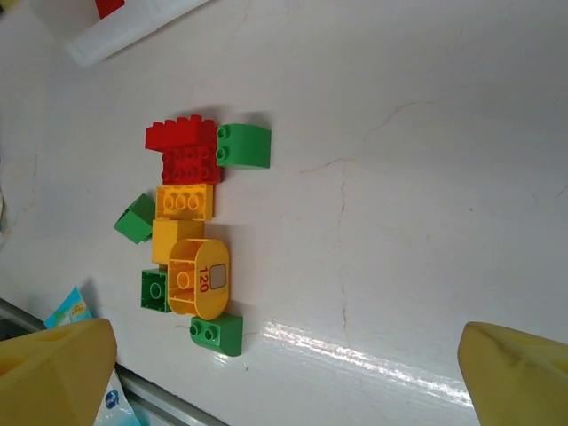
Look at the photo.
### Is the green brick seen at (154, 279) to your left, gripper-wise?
Yes.

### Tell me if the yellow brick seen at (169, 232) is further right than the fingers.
No.

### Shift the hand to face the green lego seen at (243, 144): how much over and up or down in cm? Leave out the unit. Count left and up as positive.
+3.2, +0.0

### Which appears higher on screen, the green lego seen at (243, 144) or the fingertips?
The green lego seen at (243, 144).

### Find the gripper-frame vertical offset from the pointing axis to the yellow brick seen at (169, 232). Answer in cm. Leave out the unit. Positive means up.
-7.5

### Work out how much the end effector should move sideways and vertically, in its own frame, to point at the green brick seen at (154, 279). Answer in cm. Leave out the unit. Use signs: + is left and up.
+10.9, -10.7

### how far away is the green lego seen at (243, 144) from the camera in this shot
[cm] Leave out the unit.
26.3

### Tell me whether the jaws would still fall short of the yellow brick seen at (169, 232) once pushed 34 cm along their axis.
No.

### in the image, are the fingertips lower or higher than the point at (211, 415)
Higher.

